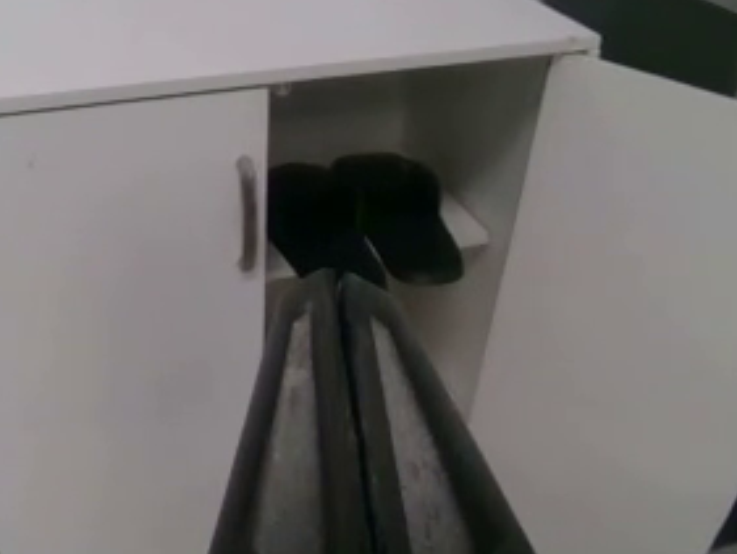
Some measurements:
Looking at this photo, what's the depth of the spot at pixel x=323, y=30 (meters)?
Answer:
around 0.597 m
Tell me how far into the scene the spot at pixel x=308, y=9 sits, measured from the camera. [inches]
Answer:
around 25.0 in
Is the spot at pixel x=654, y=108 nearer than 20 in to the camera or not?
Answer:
no
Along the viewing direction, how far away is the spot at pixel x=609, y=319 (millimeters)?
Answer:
around 704 mm
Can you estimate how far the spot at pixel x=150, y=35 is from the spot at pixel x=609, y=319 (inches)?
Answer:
around 16.0 in
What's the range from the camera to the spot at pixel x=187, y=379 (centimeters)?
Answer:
around 64.2 cm
